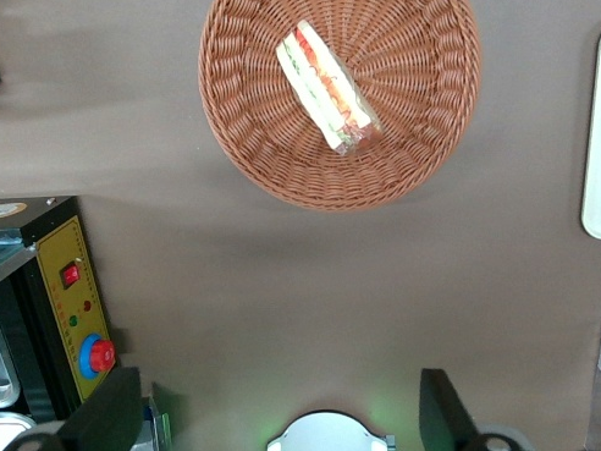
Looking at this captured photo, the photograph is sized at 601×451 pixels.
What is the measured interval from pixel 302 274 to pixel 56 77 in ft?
1.27

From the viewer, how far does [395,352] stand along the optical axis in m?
0.68

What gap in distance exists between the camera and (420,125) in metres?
0.54

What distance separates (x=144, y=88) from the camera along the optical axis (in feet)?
1.87

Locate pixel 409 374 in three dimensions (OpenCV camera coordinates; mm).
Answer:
(161, 219, 691)

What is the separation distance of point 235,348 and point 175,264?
15.5 centimetres

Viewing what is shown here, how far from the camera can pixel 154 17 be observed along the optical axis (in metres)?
0.54

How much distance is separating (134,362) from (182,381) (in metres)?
0.08

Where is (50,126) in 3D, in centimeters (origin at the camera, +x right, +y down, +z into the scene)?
(-30.9, -12.3, 59.7)

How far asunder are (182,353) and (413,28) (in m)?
0.54

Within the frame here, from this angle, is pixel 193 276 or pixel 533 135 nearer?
pixel 533 135

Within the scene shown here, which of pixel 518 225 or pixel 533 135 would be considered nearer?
pixel 533 135

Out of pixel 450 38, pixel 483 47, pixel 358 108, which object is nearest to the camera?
pixel 358 108

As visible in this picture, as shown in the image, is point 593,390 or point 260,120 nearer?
point 260,120

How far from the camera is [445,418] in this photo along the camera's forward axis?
0.12 meters

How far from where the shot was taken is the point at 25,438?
0.11 m

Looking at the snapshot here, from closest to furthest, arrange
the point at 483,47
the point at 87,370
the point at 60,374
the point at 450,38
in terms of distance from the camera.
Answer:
the point at 450,38 → the point at 483,47 → the point at 60,374 → the point at 87,370

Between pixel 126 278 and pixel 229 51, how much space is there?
0.34m

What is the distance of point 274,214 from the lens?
2.020ft

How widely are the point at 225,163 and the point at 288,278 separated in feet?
0.58

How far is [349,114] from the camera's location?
1.456ft

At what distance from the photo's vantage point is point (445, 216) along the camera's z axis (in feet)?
1.96

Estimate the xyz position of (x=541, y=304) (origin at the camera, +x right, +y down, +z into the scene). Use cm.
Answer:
(32.9, 10.8, 63.2)
